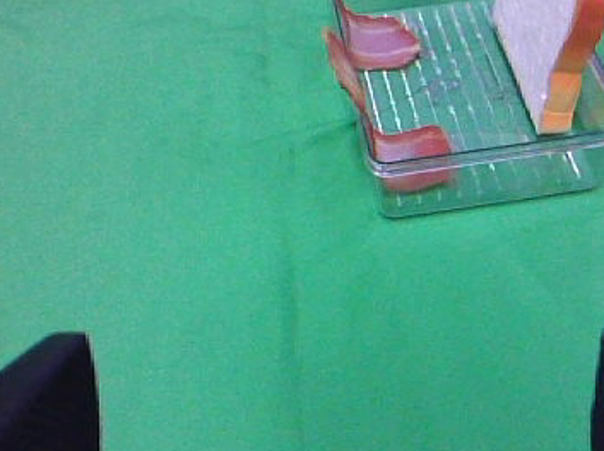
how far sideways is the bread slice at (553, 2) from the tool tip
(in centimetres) Right 10.9 centimetres.
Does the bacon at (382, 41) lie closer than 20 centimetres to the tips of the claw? Nope.
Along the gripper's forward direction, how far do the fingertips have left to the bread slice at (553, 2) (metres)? 0.319 metres.
